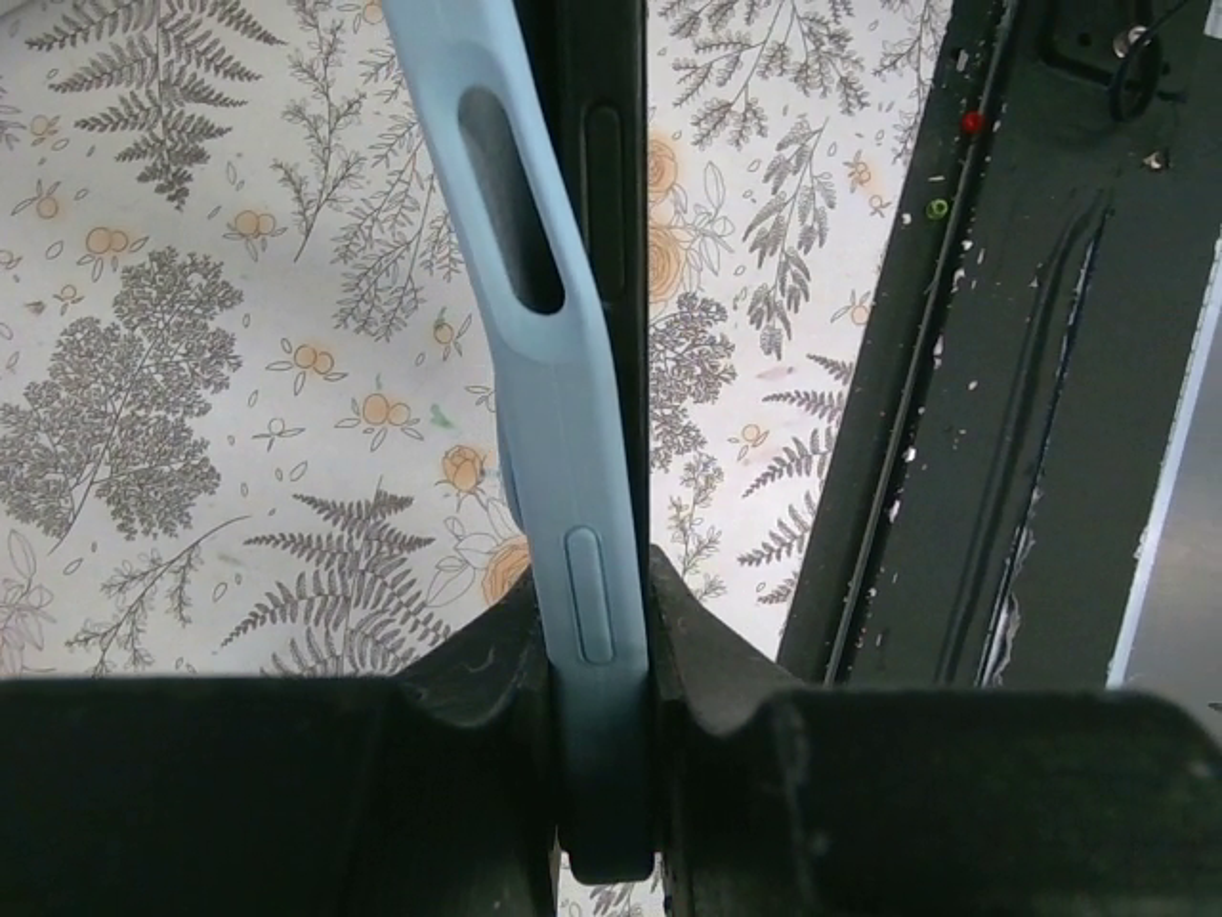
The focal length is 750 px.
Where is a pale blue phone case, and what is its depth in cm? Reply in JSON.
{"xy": [461, 48], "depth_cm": 6.2}
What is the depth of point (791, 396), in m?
0.330
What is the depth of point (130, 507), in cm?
30.6
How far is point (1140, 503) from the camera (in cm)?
34.1
